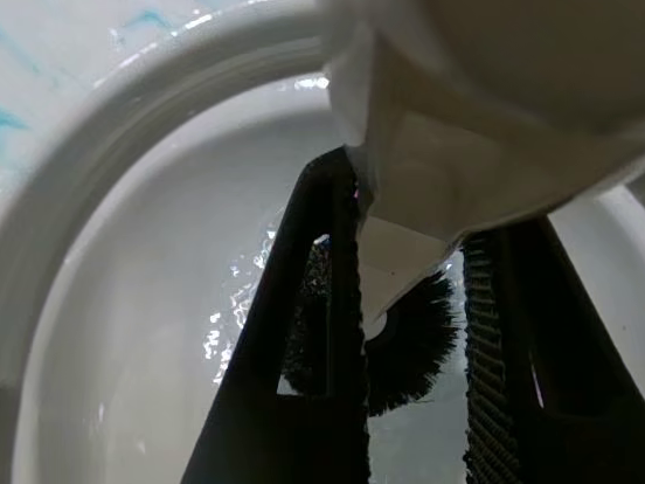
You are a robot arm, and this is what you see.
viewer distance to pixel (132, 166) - 30.5cm
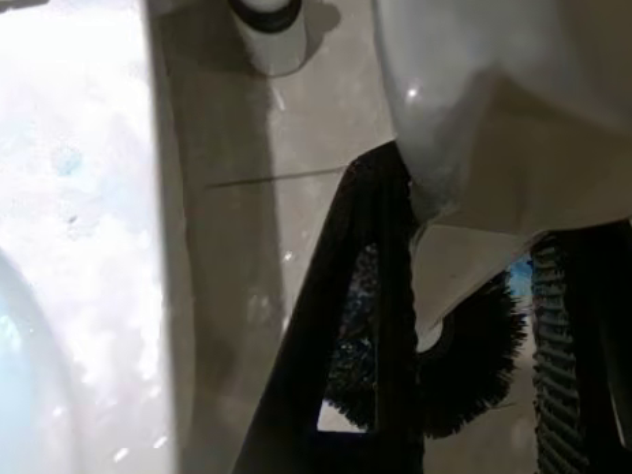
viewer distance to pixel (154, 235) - 43.7cm
